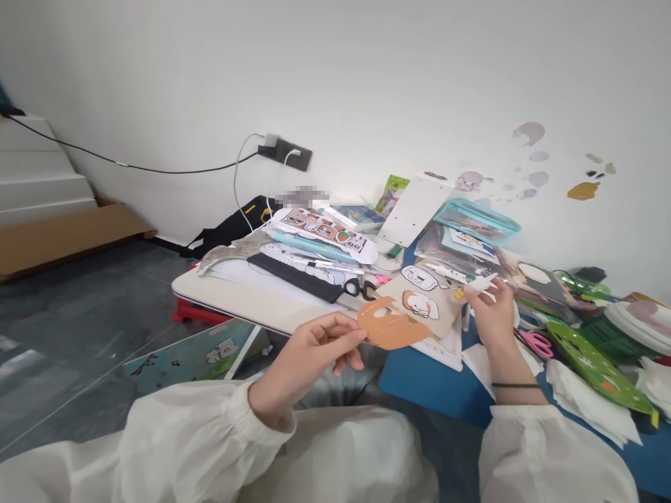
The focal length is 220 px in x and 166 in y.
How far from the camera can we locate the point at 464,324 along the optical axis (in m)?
0.370

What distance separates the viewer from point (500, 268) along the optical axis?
19.30 inches

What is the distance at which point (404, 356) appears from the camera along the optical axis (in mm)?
299

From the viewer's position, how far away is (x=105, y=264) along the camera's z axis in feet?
4.257

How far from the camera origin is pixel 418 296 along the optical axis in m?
0.378

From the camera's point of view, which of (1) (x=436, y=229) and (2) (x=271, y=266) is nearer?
(2) (x=271, y=266)

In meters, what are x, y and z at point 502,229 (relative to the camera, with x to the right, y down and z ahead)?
(0.456, -0.079, 0.556)

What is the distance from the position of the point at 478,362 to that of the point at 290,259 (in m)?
0.365

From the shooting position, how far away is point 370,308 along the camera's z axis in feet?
0.767

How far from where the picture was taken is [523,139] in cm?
49.6

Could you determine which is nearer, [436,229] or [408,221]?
[408,221]

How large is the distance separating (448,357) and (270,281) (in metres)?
0.298

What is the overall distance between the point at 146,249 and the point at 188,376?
97.0cm

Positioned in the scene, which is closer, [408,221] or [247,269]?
[247,269]

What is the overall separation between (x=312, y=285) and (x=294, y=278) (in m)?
0.033

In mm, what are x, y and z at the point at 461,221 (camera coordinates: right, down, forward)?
(351, -111, 577)

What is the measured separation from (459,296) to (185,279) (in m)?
0.435

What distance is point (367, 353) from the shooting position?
464 mm

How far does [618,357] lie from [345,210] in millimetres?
679

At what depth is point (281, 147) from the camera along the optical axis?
71.6 centimetres

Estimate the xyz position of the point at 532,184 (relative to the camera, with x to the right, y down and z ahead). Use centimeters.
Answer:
(54.9, -24.8, 55.6)
